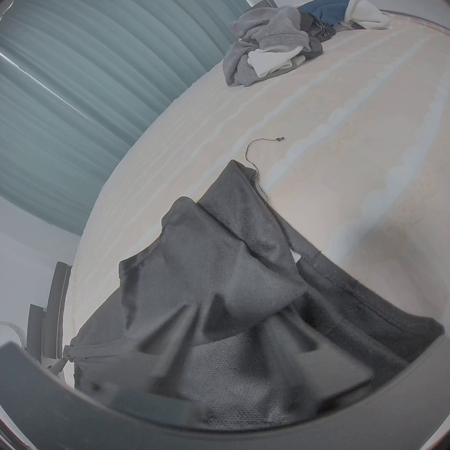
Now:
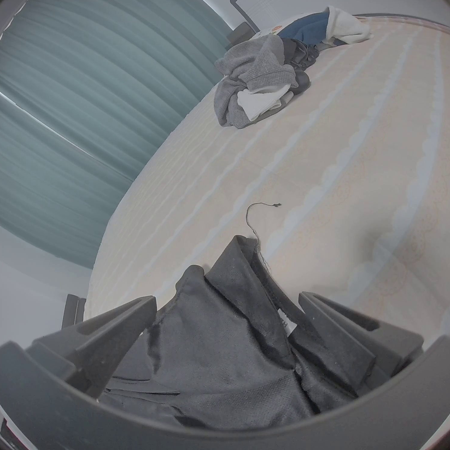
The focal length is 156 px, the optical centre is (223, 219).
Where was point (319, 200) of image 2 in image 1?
[325, 134]
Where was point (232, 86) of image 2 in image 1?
[243, 47]
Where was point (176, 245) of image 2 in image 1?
[167, 191]
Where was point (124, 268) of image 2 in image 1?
[111, 225]
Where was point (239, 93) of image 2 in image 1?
[250, 53]
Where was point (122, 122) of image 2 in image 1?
[125, 87]
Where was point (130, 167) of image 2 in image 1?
[129, 134]
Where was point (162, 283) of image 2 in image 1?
[147, 230]
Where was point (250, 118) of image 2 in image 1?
[259, 75]
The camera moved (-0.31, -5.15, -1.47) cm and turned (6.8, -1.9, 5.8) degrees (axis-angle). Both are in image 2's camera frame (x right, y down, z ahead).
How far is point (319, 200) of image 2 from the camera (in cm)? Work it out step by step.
Same point in image 1: (325, 134)
Lens distortion: too large to triangulate
Estimated depth ≈ 13.2 cm
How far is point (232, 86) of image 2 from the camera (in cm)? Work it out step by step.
Same point in image 1: (243, 47)
Lens distortion: too large to triangulate
Estimated depth ≈ 28.7 cm
